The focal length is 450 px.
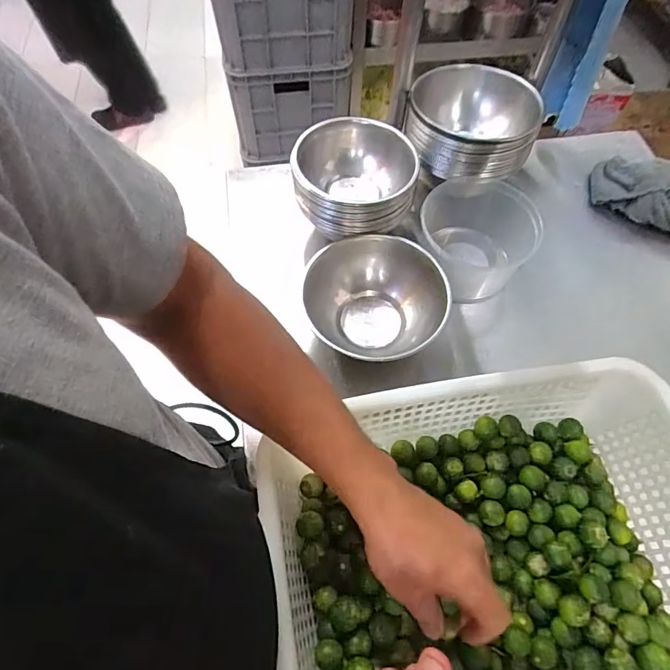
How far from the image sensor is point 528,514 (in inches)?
17.43

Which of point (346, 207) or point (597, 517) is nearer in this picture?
point (597, 517)

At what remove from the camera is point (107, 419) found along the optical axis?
189 mm

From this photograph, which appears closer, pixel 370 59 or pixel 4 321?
pixel 4 321

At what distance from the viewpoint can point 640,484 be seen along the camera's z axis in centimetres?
45.3

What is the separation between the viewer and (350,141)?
0.596 m

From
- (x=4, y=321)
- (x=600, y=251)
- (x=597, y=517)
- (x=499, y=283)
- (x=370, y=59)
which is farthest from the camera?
(x=370, y=59)

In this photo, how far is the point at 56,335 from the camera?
178 millimetres

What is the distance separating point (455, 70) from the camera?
2.015 ft

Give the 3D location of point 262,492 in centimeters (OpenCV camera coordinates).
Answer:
(-5.9, 12.8, 36.5)

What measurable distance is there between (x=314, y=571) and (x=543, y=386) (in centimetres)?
27.9

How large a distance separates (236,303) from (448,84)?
19.18 inches

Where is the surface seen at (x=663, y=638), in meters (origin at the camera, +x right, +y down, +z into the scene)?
(0.279, 0.258, 0.384)

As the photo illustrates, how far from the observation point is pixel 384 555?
1.065 ft

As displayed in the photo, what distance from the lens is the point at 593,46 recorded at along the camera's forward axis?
1.842 ft

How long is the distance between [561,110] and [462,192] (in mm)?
192

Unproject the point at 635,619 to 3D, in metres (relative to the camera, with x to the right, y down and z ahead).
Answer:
(0.257, 0.243, 0.386)

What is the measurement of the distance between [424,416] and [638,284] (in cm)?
49.2

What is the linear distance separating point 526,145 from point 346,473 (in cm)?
47.4

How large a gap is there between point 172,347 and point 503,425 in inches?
13.13

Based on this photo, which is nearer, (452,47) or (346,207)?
(346,207)

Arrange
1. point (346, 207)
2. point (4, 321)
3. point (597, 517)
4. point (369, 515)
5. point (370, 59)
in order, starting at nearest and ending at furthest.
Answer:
point (4, 321), point (369, 515), point (597, 517), point (346, 207), point (370, 59)

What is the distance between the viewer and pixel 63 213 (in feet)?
0.679
